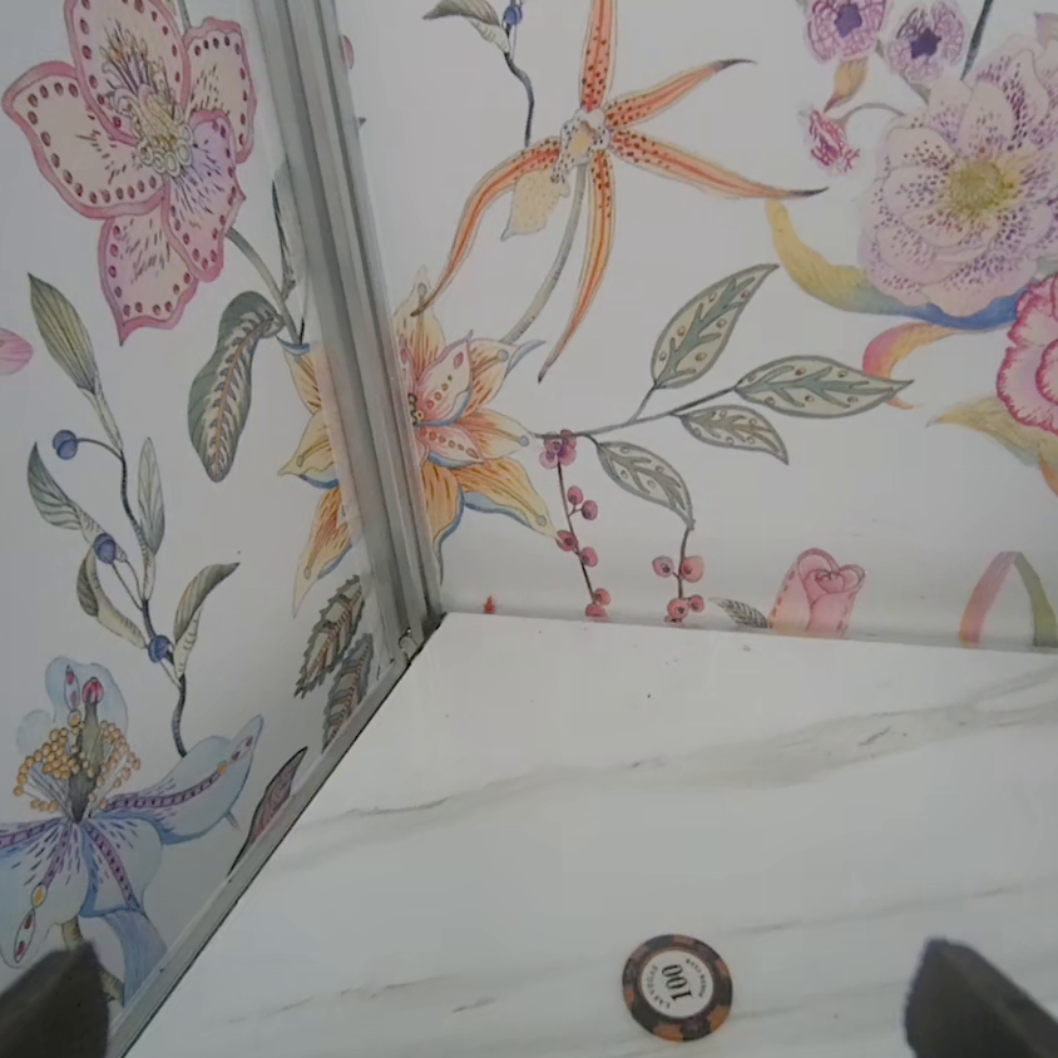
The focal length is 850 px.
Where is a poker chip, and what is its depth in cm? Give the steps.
Position in the image: (676, 975)
Opposite edges: (622, 987), (731, 987)
Span in the image = 731 - 622 = 109 px
Real span ≈ 4.0 cm
Depth = focal length · real span / span in the image = 850 · 4.0 / 109 = 31.2 cm
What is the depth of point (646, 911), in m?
0.347
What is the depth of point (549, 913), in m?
0.354
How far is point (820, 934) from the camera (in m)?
0.326
